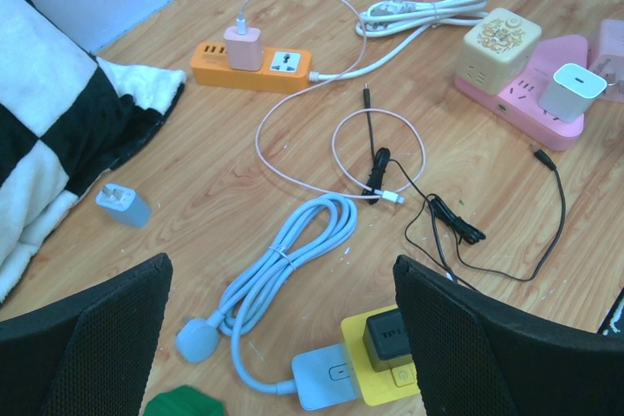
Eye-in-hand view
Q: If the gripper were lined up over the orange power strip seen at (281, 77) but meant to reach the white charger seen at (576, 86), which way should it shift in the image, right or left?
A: right
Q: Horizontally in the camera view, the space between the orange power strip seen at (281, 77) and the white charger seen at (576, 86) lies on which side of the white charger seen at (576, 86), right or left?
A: left
